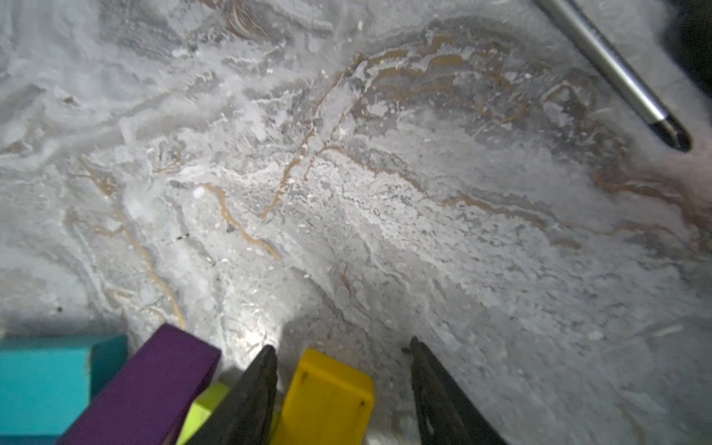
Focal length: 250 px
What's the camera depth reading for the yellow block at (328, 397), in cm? 8.2 cm.
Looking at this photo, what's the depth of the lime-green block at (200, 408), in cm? 8.3 cm.
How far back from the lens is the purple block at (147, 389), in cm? 8.5 cm.
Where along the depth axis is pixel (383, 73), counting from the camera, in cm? 10.6 cm.
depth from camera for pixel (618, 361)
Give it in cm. 9.1 cm.
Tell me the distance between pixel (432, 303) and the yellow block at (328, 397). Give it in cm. 4.8 cm.
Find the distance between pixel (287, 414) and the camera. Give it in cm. 8.2 cm.
